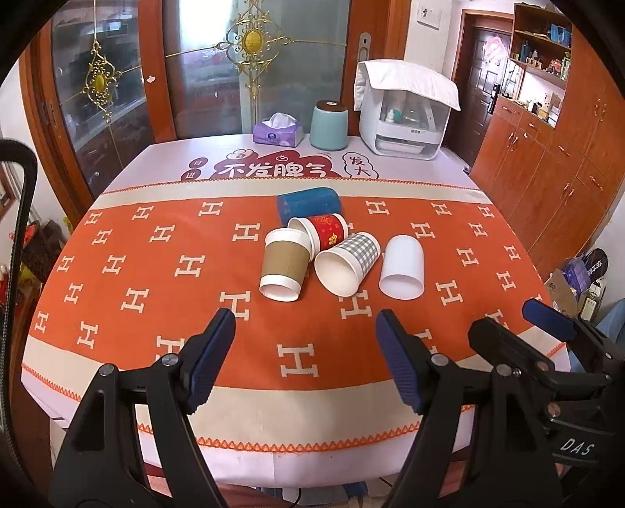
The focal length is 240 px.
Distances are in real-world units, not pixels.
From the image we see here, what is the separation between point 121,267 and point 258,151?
48.7 centimetres

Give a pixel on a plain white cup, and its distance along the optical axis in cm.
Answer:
(402,268), 31.9 cm

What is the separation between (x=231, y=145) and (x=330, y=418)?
738 mm

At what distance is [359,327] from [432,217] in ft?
1.076

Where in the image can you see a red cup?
(324,233)

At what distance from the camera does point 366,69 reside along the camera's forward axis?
1.614ft

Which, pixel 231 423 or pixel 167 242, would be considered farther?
pixel 167 242

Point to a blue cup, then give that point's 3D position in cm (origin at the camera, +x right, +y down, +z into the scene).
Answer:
[308,203], at (0.3, -7.3, 40.4)

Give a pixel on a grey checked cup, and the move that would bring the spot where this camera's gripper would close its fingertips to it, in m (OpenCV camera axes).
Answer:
(347, 262), offset (0.052, -0.015, 0.173)

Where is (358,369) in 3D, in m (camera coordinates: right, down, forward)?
(0.066, 0.157, 0.274)

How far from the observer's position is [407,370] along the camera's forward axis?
74 mm

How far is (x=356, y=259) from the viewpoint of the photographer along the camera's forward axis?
0.315 m

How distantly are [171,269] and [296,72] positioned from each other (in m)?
0.709

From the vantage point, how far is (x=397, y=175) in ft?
1.996

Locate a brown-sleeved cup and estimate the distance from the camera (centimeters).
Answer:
[282, 265], 31.1 centimeters

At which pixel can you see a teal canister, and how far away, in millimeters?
[329, 125], 619 millimeters

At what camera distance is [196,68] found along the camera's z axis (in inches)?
22.71

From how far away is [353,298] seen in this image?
1.137 ft

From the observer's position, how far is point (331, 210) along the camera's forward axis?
42.1 centimetres

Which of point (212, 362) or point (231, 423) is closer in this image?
point (212, 362)

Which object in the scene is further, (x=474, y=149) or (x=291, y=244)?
(x=474, y=149)

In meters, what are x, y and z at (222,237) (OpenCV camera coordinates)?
(-0.152, -0.016, 0.416)

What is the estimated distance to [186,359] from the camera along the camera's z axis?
0.076 metres
